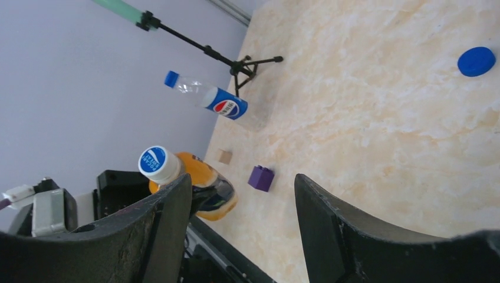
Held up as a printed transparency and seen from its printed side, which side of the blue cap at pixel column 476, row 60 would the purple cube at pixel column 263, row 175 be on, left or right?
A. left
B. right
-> A.
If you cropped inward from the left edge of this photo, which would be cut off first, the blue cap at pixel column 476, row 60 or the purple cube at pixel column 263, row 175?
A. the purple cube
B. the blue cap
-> A.
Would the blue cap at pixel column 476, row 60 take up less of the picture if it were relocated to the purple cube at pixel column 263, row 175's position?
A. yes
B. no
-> A.
